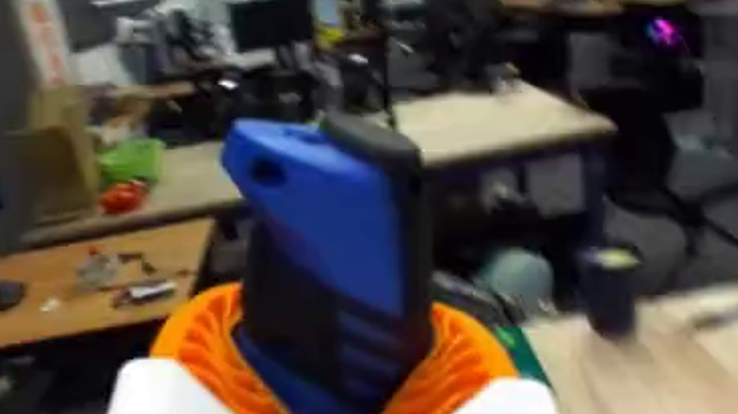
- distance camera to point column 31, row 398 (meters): 1.5
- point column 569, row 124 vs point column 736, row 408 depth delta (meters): 1.7
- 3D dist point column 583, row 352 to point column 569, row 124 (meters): 1.6
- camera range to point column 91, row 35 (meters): 4.5
